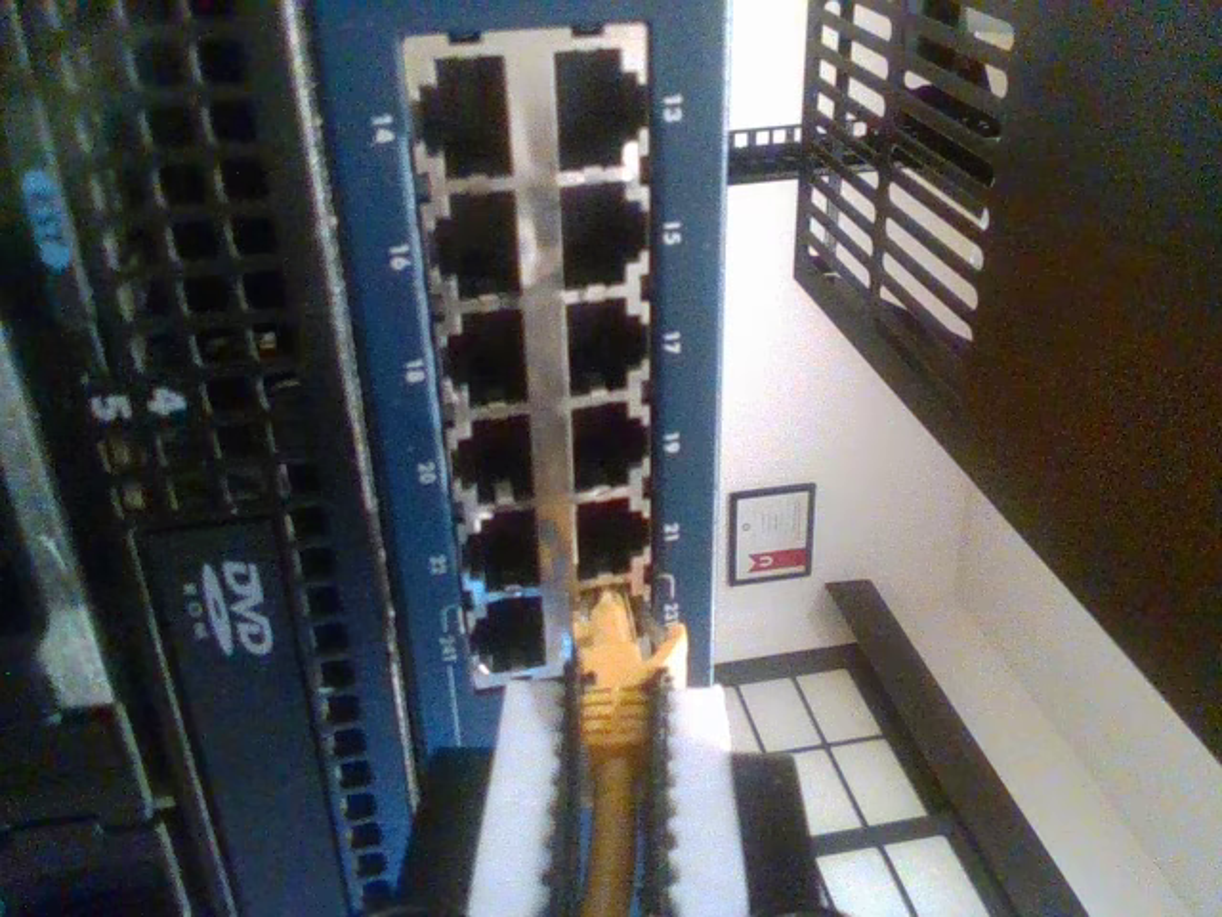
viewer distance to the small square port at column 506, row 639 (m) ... 0.160
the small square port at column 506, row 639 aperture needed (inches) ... 0.4
